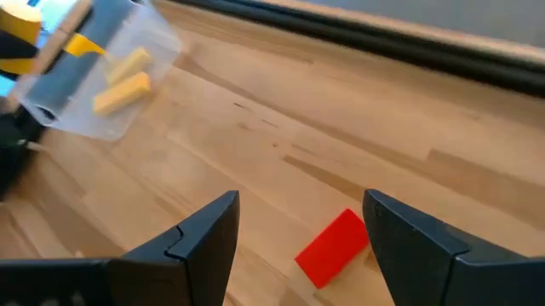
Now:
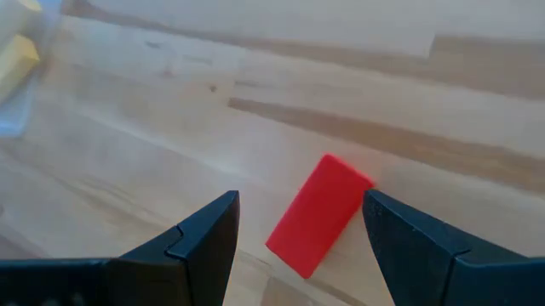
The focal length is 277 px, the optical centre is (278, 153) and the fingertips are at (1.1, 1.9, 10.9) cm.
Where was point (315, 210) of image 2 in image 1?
[334, 243]
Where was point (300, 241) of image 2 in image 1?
[319, 261]
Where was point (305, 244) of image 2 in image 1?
[323, 264]
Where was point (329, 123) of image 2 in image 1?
[352, 188]
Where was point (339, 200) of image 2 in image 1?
[351, 239]
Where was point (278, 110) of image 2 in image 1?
[317, 170]
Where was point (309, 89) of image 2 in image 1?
[343, 162]
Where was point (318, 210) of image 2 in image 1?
[336, 243]
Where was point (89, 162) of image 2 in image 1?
[166, 173]
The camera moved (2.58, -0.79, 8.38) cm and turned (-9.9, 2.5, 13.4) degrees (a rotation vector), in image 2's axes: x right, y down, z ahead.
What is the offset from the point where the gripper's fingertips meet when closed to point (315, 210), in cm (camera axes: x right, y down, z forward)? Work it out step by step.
Match in image 1: (334, 243)
Lens distortion: small
Without the rotation = (334, 243) rotated by (9.9, -2.5, -13.4) degrees = (333, 179)
Disparity in y = 179 - 210 = -31 px
Pixels from centre = 179 - 153 = 26 px
Depth = (focal length × move down - pixels from centre × move ahead) / disparity = (277 × (-0.79) - 26 × 8.38) / (-31) = (-218.83 - 217.88) / (-31) = -436.71 / (-31) = 14.1 cm
Right of the camera = (x - centre x) × depth / focal length = (315 - 278) × 14.1 / 277 = 1.9 cm
Down from the camera = (y - centre y) × depth / focal length = (210 - 153) × 14.1 / 277 = 2.9 cm
Offset = (right, down, depth) - fingertips = (1.9, 2.9, 14.1) - (1.1, 1.9, 10.9) = (0.8, 1.0, 3.2) cm
Would closing now pinch that exact spot? no
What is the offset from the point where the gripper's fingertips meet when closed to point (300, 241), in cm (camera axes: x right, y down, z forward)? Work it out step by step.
Match in image 1: (319, 261)
Lens distortion: small
Without the rotation = (319, 261) rotated by (9.9, -2.5, -13.4) degrees = (322, 199)
Disparity in y = 199 - 241 = -42 px
Pixels from centre = 199 - 153 = 46 px
Depth = (focal length × move down - pixels from centre × move ahead) / disparity = (277 × (-0.79) - 46 × 8.38) / (-42) = (-218.83 - 385.48) / (-42) = -604.31 / (-42) = 14.4 cm
Right of the camera = (x - centre x) × depth / focal length = (300 - 278) × 14.4 / 277 = 1.1 cm
Down from the camera = (y - centre y) × depth / focal length = (241 - 153) × 14.4 / 277 = 4.6 cm
Offset = (right, down, depth) - fingertips = (1.1, 4.6, 14.4) - (1.1, 1.9, 10.9) = (0.0, 2.7, 3.5) cm
Would closing now pinch that exact spot? no
